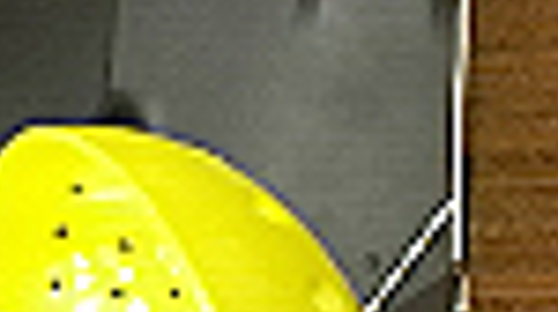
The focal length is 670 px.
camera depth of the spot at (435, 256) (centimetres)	40.0
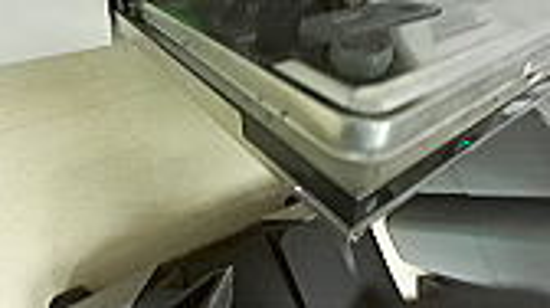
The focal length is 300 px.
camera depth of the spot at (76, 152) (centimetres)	71.8
